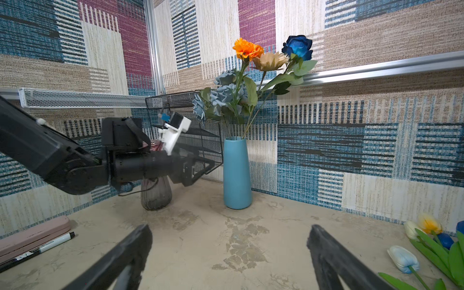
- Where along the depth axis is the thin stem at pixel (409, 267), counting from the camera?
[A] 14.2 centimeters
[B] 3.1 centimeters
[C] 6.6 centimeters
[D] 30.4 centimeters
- [D] 30.4 centimeters
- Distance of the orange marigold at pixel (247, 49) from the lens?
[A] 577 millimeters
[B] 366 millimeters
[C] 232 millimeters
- [B] 366 millimeters
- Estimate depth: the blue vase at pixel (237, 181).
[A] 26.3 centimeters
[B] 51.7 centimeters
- [B] 51.7 centimeters
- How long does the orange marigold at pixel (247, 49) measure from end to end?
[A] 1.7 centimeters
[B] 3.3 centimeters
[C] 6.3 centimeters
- [C] 6.3 centimeters
